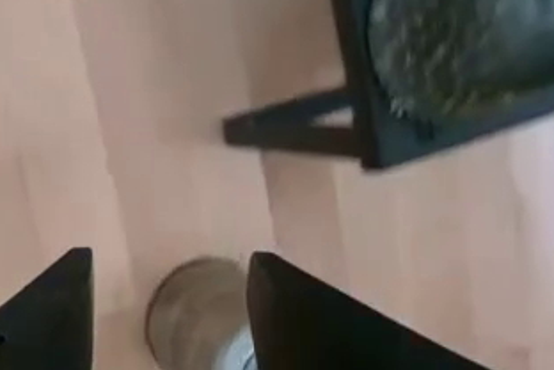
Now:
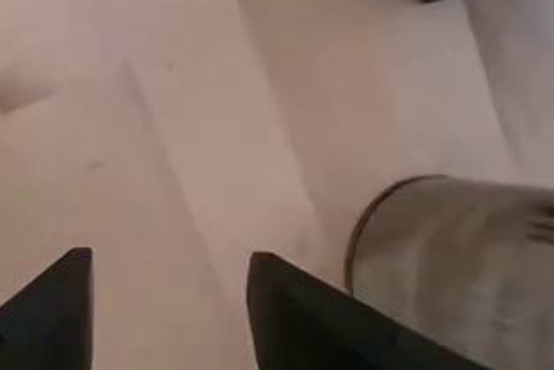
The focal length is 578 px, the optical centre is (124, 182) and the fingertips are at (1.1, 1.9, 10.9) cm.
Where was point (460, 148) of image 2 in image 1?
[241, 245]
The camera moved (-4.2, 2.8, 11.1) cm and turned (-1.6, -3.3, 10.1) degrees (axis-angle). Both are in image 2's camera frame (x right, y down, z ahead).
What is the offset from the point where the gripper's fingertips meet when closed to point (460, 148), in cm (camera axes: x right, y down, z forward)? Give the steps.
Match in image 1: (241, 245)
Lens distortion: small
With the camera's turn undone = (241, 245) rotated by (1.6, 3.3, -10.1) degrees = (284, 205)
Parallax in x = 284 - 460 = -176 px
Pixels from centre = 284 - 124 = 160 px
Depth = (focal length * move right - pixels from centre * move ahead) / parallax = (578 * (-4.2) - 160 * 11.1) / (-176) = (-2427.6 - 1776) / (-176) = -4203.6 / (-176) = 23.9 cm
Right of the camera = (x - centre x) * depth / focal length = (460 - 124) * 23.9 / 578 = 13.9 cm
Down from the camera = (y - centre y) * depth / focal length = (148 - 182) * 23.9 / 578 = -1.4 cm
Offset = (right, down, depth) - fingertips = (13.9, -1.4, 23.9) - (1.1, 1.9, 10.9) = (12.8, -3.3, 13.0) cm
Would closing now pinch that exact spot? no
